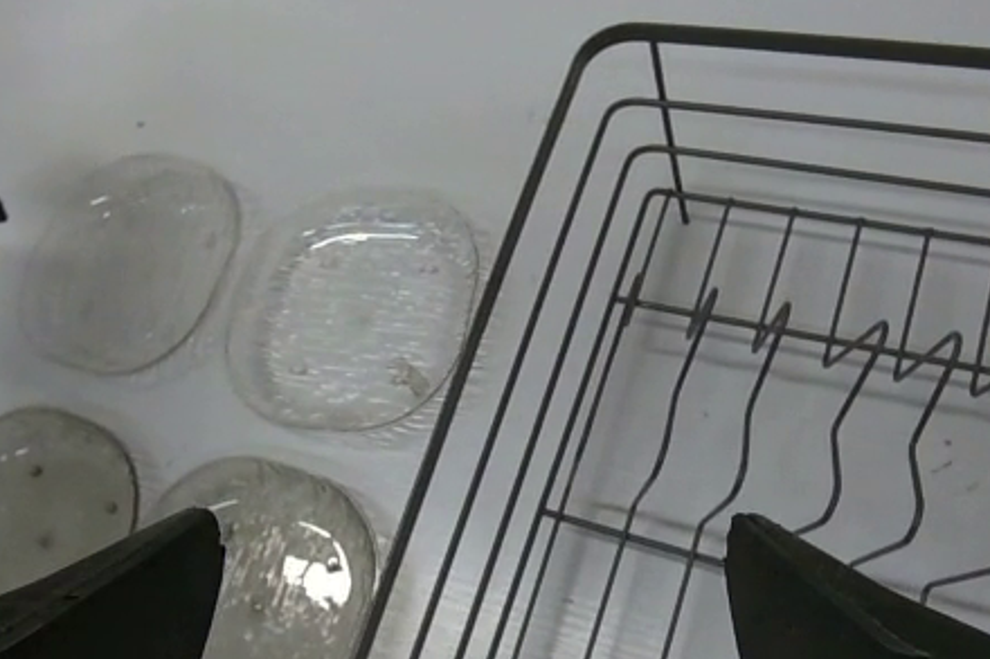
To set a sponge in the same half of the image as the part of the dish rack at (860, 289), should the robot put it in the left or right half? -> right
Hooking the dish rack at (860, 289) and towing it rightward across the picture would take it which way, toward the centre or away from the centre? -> away from the centre
